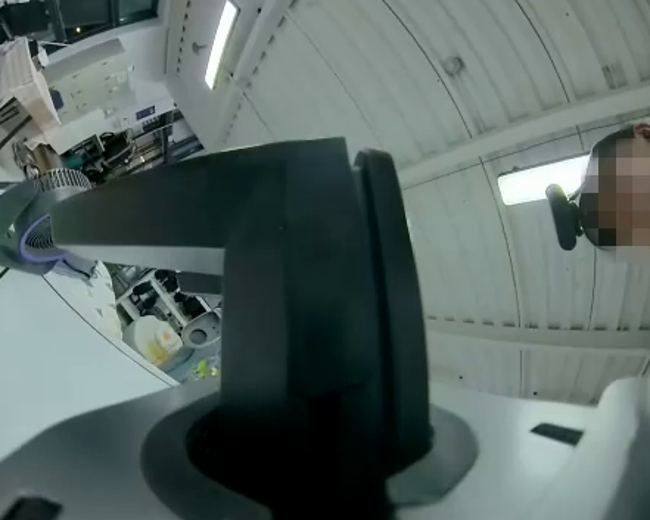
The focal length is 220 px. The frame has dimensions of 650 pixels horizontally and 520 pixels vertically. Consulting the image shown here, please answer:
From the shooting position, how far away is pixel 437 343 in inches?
120.59

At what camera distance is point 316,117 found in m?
2.054

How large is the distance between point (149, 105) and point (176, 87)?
0.805 m

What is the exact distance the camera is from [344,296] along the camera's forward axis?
0.073m

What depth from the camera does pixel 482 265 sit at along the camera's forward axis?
189.7cm

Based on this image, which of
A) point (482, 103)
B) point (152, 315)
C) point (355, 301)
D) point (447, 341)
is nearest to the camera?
point (355, 301)

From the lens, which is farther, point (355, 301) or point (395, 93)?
point (395, 93)

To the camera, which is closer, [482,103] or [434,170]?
[482,103]

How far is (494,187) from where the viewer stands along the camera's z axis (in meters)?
1.425

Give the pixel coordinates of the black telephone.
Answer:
(305, 314)

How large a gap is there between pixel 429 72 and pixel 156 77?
435.2cm

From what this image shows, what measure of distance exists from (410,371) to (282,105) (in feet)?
9.262

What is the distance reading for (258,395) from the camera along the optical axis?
66mm

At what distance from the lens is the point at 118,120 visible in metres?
2.748

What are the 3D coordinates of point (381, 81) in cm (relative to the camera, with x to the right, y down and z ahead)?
(45.8, -138.1, 146.7)

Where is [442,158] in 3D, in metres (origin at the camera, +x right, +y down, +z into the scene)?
(0.851, -0.724, 1.449)

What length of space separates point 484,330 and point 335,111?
2.838m

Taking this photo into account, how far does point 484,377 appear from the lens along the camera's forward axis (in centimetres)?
279.1
